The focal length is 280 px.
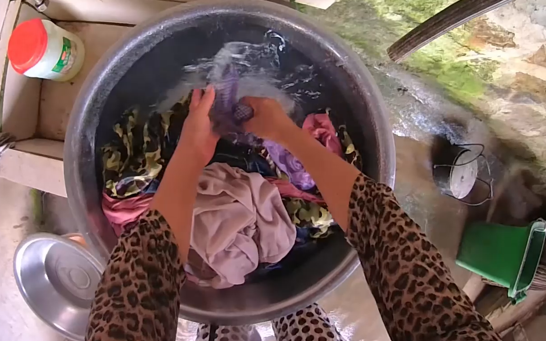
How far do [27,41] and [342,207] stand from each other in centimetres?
85.6

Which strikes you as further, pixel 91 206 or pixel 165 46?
pixel 165 46

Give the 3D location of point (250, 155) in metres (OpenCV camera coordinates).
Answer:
(-0.045, -0.030, 0.541)

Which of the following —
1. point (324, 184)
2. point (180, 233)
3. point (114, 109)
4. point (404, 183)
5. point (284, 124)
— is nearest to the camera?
point (180, 233)

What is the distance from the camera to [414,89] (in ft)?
3.626

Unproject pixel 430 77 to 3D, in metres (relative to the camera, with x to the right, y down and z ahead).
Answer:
(0.674, -0.365, 0.981)

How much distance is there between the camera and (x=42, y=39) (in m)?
0.490

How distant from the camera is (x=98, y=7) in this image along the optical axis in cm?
59.7

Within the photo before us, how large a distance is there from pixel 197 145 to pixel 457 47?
805 millimetres

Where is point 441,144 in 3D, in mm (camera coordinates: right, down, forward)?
(891, -113, 1258)

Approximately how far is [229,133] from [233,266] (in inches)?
10.31

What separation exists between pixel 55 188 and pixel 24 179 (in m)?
0.128

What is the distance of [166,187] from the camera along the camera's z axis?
1.177 ft

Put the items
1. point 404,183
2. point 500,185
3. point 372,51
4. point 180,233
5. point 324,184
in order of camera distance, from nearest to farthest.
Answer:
point 180,233, point 324,184, point 372,51, point 404,183, point 500,185

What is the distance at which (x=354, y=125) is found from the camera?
1.960 ft

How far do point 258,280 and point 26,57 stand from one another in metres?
0.862

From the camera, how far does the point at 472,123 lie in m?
1.209

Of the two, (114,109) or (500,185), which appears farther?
(500,185)

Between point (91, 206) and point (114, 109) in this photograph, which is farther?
point (114, 109)

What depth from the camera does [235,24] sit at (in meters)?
0.496

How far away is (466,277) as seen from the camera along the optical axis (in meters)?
1.576

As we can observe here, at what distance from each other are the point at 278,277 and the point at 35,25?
0.938m

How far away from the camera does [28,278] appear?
0.611m
